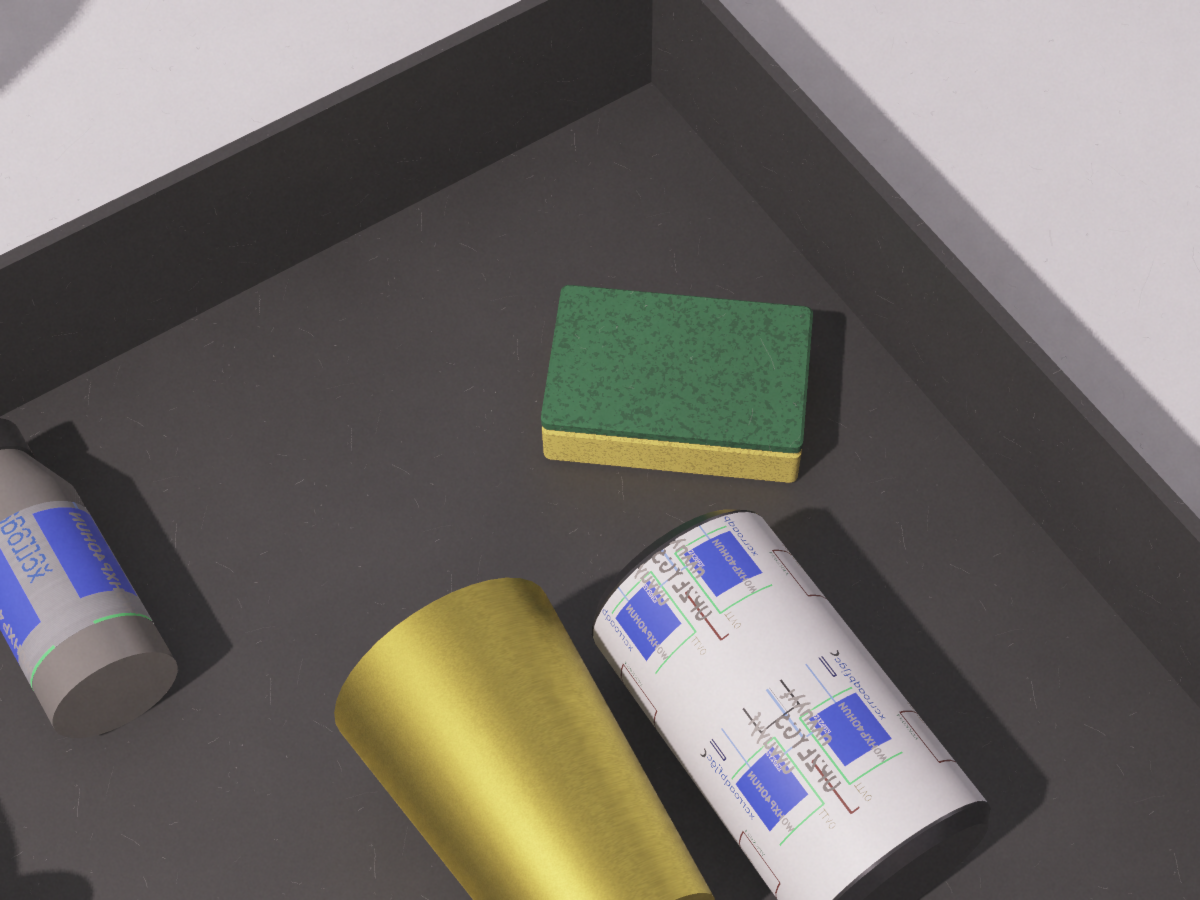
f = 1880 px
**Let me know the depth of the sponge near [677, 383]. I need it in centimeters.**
About 64 centimetres

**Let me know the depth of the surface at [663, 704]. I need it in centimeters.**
About 56 centimetres

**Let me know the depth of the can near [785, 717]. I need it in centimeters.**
About 54 centimetres

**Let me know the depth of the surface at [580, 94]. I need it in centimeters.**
About 72 centimetres

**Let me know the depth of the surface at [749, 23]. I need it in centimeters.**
About 76 centimetres

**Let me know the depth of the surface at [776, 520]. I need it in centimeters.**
About 64 centimetres

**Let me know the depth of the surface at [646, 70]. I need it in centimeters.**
About 74 centimetres

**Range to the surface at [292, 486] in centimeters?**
About 65 centimetres

